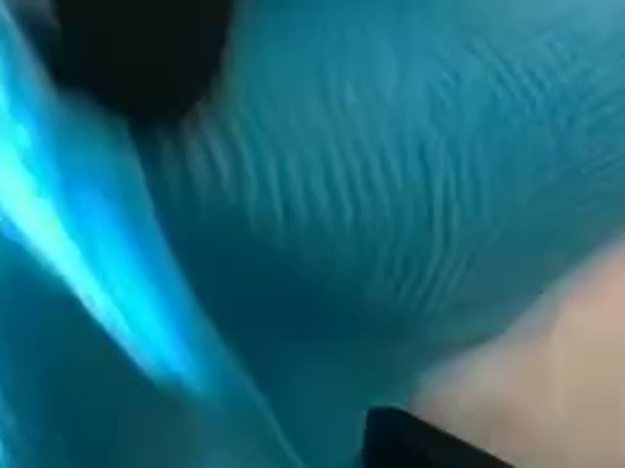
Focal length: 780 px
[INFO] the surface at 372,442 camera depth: 10 cm
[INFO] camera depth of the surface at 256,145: 7 cm
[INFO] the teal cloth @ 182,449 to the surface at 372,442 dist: 4 cm
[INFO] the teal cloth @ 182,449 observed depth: 7 cm
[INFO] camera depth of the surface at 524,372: 21 cm
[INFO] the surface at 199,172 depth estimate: 7 cm
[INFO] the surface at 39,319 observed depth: 7 cm
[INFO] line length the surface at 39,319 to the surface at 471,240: 4 cm
